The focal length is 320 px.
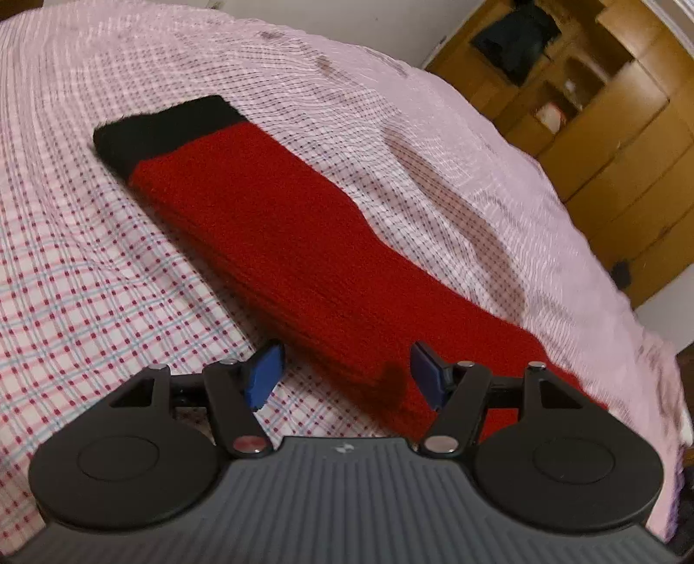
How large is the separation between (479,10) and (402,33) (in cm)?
108.3

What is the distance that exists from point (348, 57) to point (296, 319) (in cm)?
58.5

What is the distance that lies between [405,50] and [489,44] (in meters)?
0.800

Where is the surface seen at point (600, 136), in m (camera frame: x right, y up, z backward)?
(1.929, 1.038, -1.733)

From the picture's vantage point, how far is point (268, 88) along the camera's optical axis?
0.843 ft

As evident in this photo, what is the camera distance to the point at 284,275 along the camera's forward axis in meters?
0.154

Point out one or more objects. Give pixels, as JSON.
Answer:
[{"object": "open wooden wardrobe", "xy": [607, 120]}]

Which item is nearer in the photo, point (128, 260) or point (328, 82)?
point (128, 260)

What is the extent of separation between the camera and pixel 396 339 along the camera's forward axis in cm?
16.8

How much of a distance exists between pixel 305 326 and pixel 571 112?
3.003 m

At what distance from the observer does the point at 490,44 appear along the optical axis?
2.200m

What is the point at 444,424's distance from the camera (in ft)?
0.221

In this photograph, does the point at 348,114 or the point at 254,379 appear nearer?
the point at 254,379

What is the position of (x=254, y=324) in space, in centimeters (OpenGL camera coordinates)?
(-4.3, -2.4, -14.5)

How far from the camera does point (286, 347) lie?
0.485 feet

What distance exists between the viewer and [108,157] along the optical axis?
5.28 inches

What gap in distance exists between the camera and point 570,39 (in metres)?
1.847

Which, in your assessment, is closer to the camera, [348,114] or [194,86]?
[194,86]
